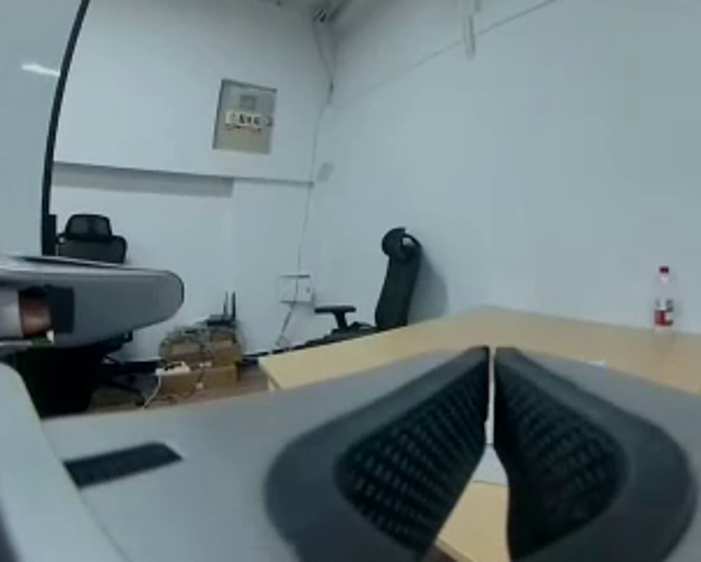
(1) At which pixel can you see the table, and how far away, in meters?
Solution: <550, 343>, 1.03 m
